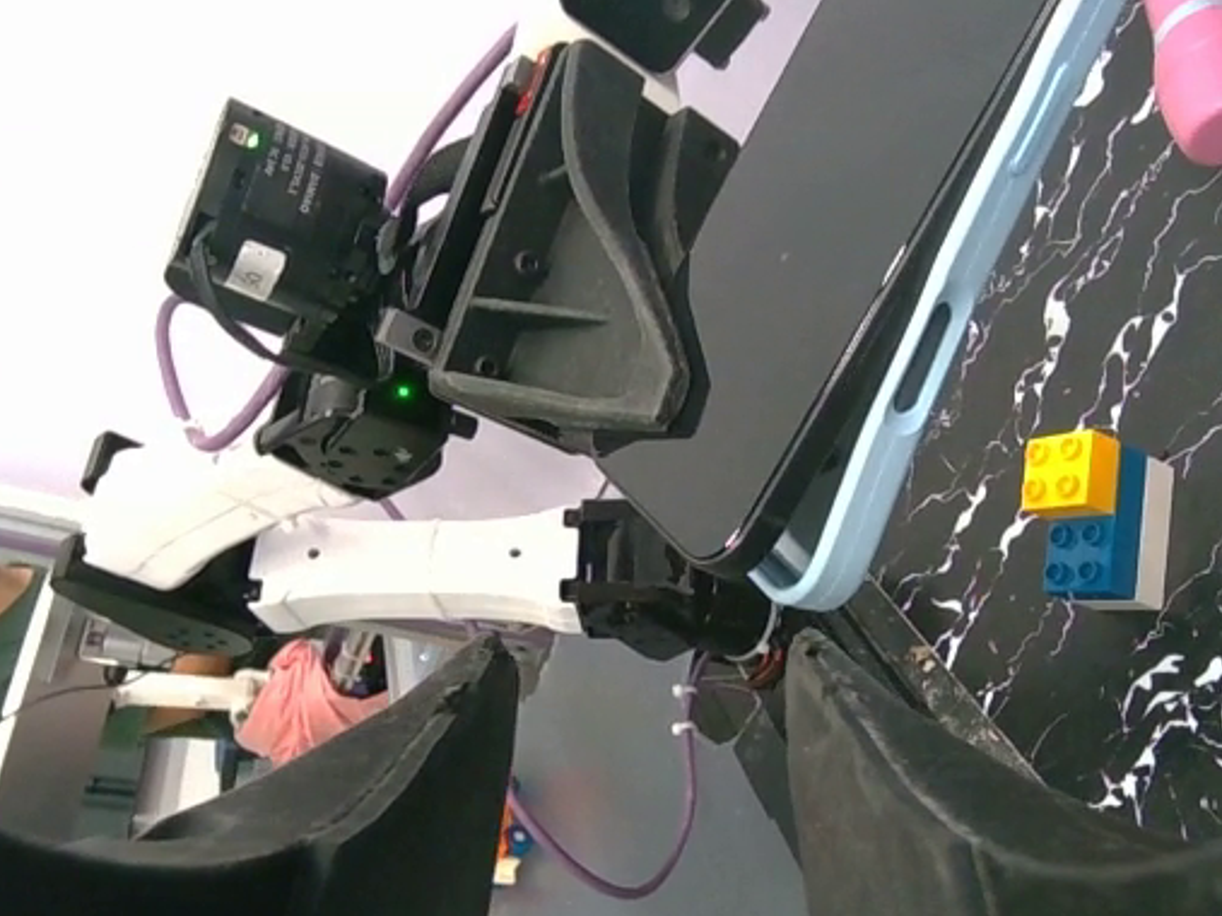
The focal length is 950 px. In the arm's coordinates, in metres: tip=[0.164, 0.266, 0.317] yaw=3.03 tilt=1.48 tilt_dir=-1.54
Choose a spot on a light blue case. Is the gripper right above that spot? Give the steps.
Light blue case: at (815, 577)
Spot straight below the gripper: right of the image
Gap right in the image ≈ 0.003 m
Gap up in the image ≈ 0.021 m
Image right, in the arm's axes = (cos(yaw), sin(yaw)) = (cos(3.03), sin(3.03)) = (-0.994, 0.111)
Image up, in the arm's axes = (-sin(yaw), cos(yaw)) = (-0.111, -0.994)
Move = gap right · image right + gap up · image up = 0.003 · (-0.994, 0.111) + 0.021 · (-0.111, -0.994) = (-0.005, -0.021) m
Goal = tip + move = (0.164, 0.266) + (-0.005, -0.021) = (0.159, 0.245) m
Length of the move = √((-0.005)² + (-0.021)²) = 0.022 m
Lined up (within 0.02 m)? 0.022 ≥ 0.02, so no
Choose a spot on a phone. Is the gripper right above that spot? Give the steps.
Phone: at (868, 143)
Spot straight below the gripper: right of the image
Gap right in the image ≈ 0.044 m (measured in the arm's xy plane; from this camera angle, the point appears left of the landing spot)
Gap up in the image ≈ 0.087 m
Image right, in the arm's axes = (cos(yaw), sin(yaw)) = (cos(3.03), sin(3.03)) = (-0.994, 0.111)
Image up, in the arm's axes = (-sin(yaw), cos(yaw)) = (-0.111, -0.994)
Move = gap right · image right + gap up · image up = 0.044 · (-0.994, 0.111) + 0.087 · (-0.111, -0.994) = (-0.053, -0.082) m
Goal = tip + move = (0.164, 0.266) + (-0.053, -0.082) = (0.111, 0.184) m
Length of the move = √((-0.053)² + (-0.082)²) = 0.098 m
Lined up (within 0.02 m)? 0.098 ≥ 0.02, so no
